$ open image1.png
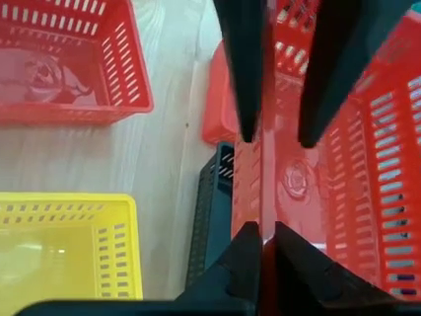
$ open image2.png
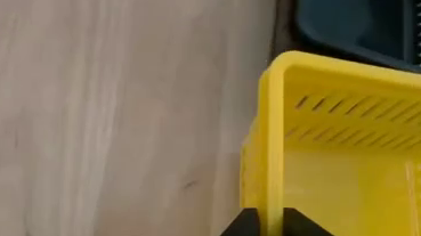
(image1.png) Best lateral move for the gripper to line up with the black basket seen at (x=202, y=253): left.
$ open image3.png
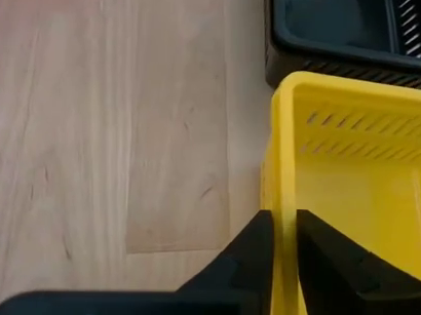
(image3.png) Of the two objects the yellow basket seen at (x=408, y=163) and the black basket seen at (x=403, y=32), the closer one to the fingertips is the yellow basket.
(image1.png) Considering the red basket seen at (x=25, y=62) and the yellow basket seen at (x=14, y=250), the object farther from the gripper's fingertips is the red basket.
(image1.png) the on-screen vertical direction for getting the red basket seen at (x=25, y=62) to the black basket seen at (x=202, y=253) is down
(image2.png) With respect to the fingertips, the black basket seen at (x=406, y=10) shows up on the right side of the frame.
